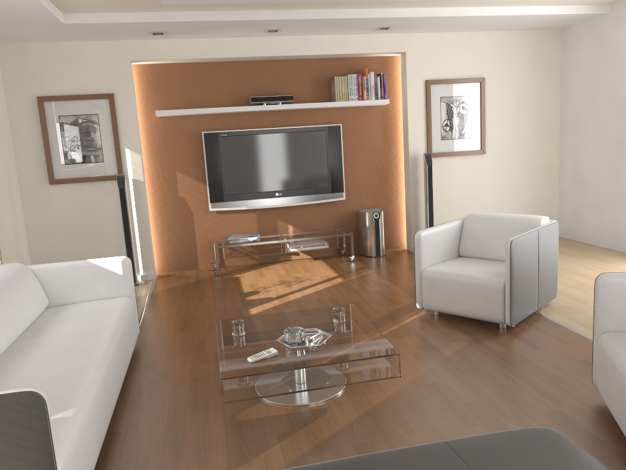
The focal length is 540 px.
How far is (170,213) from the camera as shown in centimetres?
613

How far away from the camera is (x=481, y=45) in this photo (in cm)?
631

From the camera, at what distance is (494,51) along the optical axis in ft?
20.8

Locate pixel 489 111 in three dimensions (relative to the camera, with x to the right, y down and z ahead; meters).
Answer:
(2.11, -1.47, 6.45)

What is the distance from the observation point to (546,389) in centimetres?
289

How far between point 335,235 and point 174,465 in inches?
155

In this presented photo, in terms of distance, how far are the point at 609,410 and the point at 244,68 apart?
192 inches

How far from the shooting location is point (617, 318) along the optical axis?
2.63 meters

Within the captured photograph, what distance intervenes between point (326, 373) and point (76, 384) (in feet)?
3.95

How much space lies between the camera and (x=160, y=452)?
8.26 feet

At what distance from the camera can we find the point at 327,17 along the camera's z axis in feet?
16.8

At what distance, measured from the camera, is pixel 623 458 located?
226 centimetres

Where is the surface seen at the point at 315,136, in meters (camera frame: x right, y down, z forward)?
(0.02, -1.13, 6.24)

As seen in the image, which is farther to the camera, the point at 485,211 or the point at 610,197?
the point at 485,211

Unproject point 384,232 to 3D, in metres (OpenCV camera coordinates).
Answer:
(0.84, -0.03, 6.40)

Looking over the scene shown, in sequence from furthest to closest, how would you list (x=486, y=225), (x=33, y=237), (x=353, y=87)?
(x=353, y=87)
(x=33, y=237)
(x=486, y=225)

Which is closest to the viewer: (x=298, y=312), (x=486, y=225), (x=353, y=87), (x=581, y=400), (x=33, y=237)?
(x=581, y=400)

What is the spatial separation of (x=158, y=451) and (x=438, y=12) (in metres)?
4.68

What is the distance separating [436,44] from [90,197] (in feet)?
13.7

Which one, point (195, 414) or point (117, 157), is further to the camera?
point (117, 157)

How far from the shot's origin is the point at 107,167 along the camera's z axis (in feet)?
18.6

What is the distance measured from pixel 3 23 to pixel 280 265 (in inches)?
138

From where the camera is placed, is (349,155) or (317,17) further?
(349,155)
